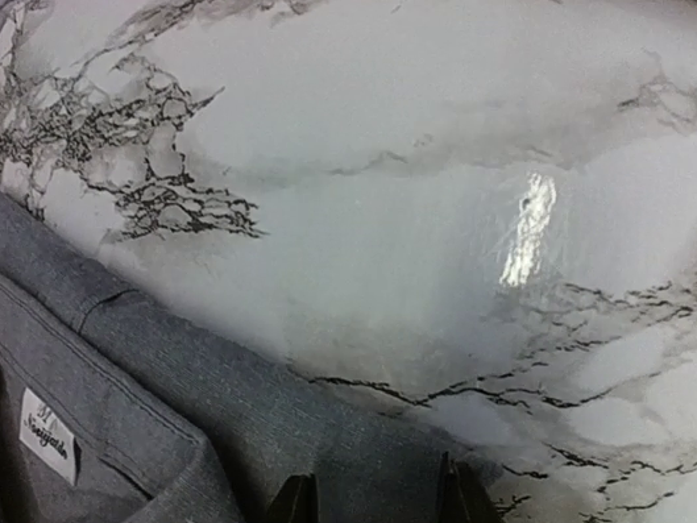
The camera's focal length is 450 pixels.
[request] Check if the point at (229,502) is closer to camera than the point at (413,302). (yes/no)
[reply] yes
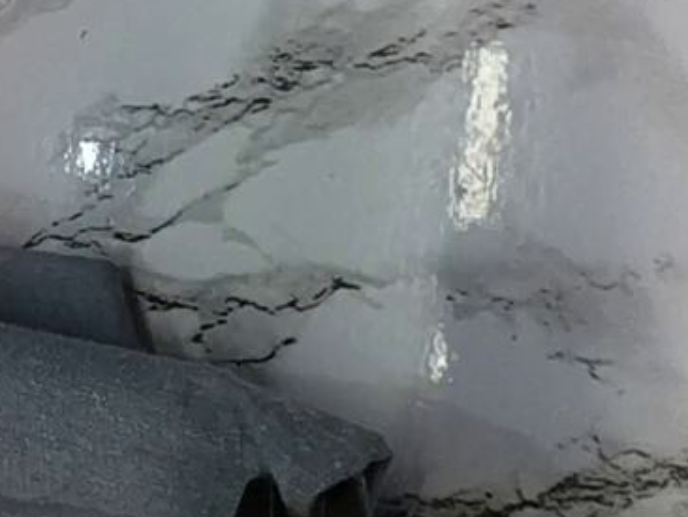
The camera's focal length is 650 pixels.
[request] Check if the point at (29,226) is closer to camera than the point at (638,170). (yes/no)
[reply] no
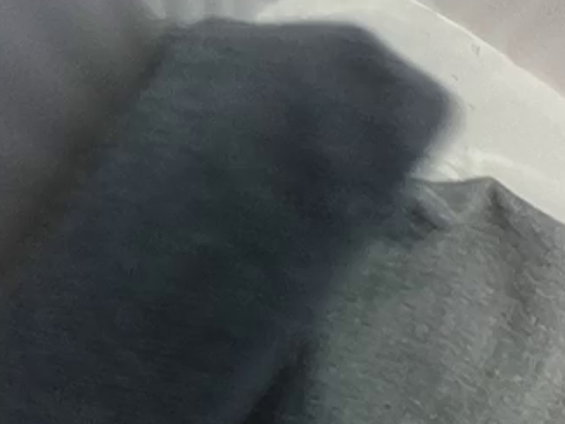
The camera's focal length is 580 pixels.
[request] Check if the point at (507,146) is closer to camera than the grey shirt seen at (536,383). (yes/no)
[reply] no
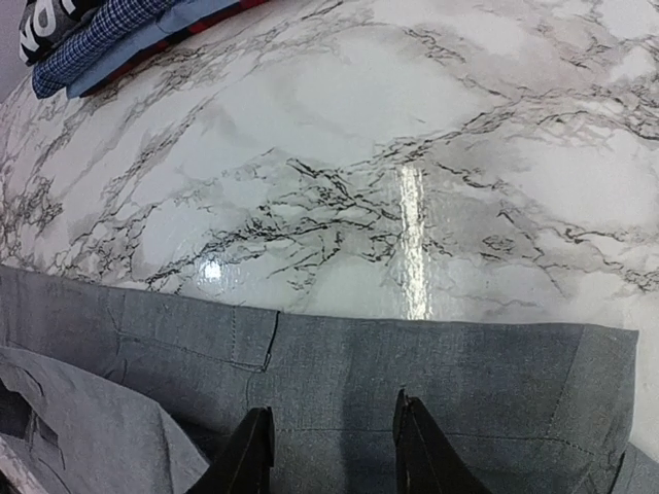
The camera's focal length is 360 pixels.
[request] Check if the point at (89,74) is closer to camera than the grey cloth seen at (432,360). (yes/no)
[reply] no
